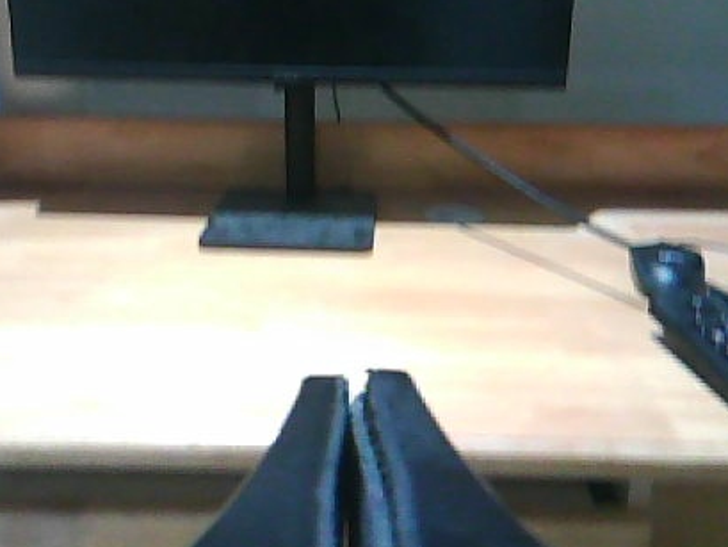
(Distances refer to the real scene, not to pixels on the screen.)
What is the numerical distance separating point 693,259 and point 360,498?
72.5 cm

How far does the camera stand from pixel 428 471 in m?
0.092

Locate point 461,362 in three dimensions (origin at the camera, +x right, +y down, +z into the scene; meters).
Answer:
(0.073, 0.066, 0.660)

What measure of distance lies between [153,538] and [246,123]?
0.543m

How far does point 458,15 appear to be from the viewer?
81.5cm

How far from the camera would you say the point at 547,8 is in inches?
31.71

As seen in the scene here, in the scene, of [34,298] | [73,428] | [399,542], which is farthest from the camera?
[34,298]

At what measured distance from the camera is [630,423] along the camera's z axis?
58.9cm

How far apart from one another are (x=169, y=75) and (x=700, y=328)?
532 mm

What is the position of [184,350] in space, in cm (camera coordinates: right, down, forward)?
(-13.5, 5.8, 67.1)

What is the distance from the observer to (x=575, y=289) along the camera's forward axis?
787 mm

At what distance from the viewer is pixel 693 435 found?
1.896 feet

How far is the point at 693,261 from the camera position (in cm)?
77.3

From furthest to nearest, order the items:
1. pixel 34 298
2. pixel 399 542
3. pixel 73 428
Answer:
pixel 34 298 → pixel 73 428 → pixel 399 542

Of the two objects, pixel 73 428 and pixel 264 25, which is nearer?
pixel 73 428

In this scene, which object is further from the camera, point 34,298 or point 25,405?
point 34,298

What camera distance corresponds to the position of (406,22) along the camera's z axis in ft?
2.694

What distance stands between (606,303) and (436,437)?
0.689m

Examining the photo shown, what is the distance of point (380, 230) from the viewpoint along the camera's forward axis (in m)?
0.917

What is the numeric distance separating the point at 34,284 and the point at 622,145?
664 mm

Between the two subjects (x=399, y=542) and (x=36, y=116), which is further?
(x=36, y=116)

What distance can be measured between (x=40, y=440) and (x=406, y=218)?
1.612ft

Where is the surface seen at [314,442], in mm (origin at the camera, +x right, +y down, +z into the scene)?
(-5, 18, 98)
